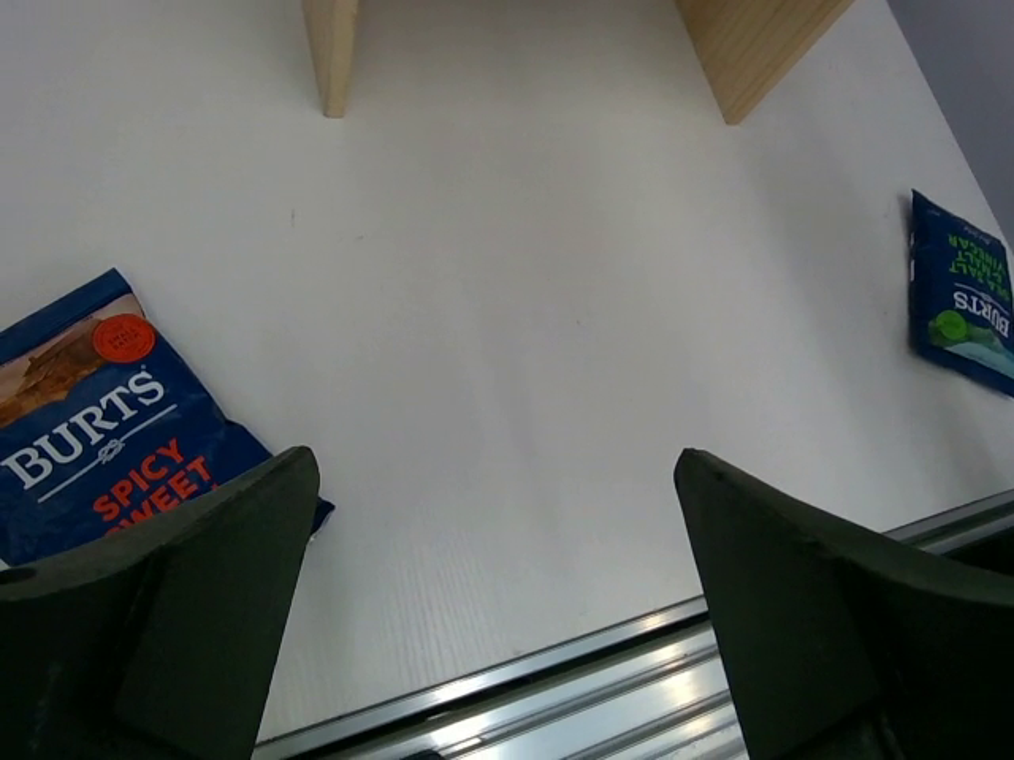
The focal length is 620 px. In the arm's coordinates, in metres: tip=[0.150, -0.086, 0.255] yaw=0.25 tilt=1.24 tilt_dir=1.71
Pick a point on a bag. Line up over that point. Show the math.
Bag: pixel (114, 434)
Where the gripper would land: (376, 552)
Error right in the picture ≈ -0.145 m
Error up in the picture ≈ 0.052 m
Picture right, in the arm's axes = (cos(yaw), sin(yaw)) = (cos(0.25), sin(0.25)) = (0.969, 0.247)
Picture up, in the arm's axes = (-sin(yaw), cos(yaw)) = (-0.247, 0.969)
Move = error right × picture right + error up × picture up = -0.145 × (0.969, 0.247) + 0.052 × (-0.247, 0.969) = (-0.153, 0.015) m
Target = tip + move = (0.150, -0.086) + (-0.153, 0.015) = (-0.003, -0.071) m
Length of the move = √((-0.153)² + 0.015²) = 0.154 m
Lined up before the move (within 0.02 m)? 0.154 ≥ 0.02, so no
